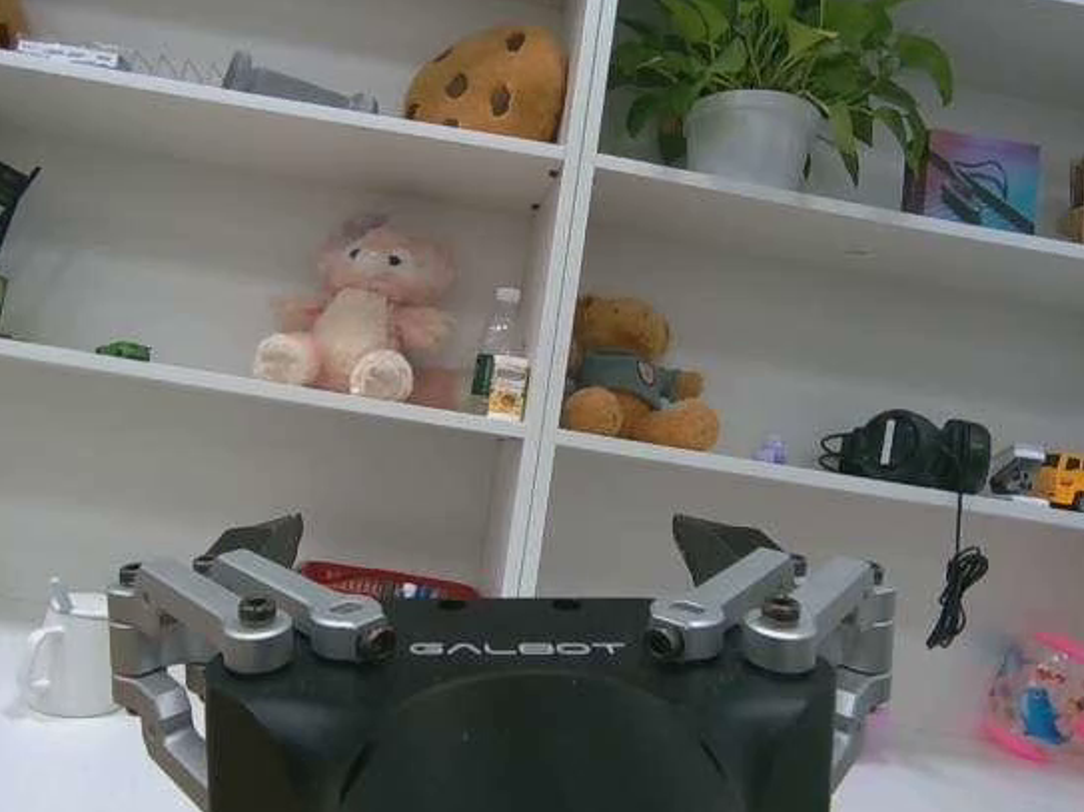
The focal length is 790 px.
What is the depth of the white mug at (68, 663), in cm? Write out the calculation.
Actual span ≈ 11.4 cm
Edges: (68, 591), (68, 717)
Span in the image = 717 − 591 = 126 px
Distance = focal length × actual span ÷ span in the image = 790 × 11.4 ÷ 126 = 71.5 cm
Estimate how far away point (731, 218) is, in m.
1.071
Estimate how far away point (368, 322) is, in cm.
103.7
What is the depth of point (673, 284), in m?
1.214
